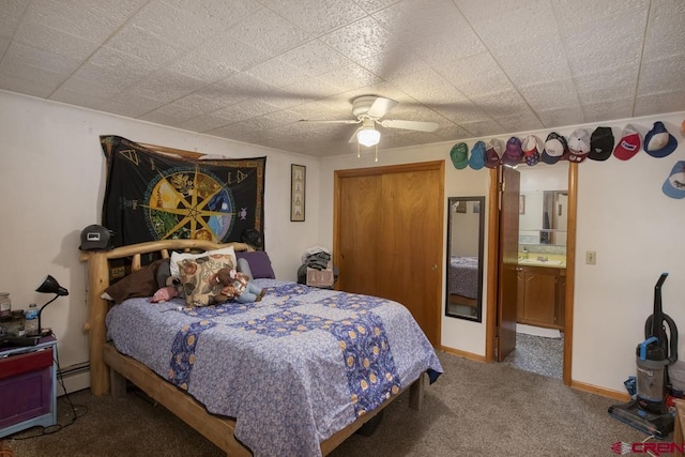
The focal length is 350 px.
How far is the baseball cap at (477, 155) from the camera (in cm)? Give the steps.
Edges: (477, 141), (476, 170)
Real size ≈ 29.5 cm
Size in the image = √((477 − 476)² + (170 − 141)²) = 29 px
Depth = focal length × real size / size in the image = 350 × 29.5 / 29 = 356.0 cm
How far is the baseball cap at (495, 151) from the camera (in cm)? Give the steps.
Edges: (495, 138), (493, 167)
Real size ≈ 29.1 cm
Size in the image = √((495 − 493)² + (167 − 138)²) = 29 px
Depth = focal length × real size / size in the image = 350 × 29.1 / 29 = 351.2 cm
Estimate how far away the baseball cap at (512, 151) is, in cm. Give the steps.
Edges: (512, 136), (512, 165)
Real size ≈ 28.0 cm
Size in the image = 165 − 136 = 29 px
Depth = focal length × real size / size in the image = 350 × 28.0 / 29 = 337.9 cm
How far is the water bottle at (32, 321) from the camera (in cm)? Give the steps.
Edges: (31, 303), (31, 334)
Real size ≈ 21.7 cm
Size in the image = 334 − 303 = 31 px
Depth = focal length × real size / size in the image = 350 × 21.7 / 31 = 245.0 cm
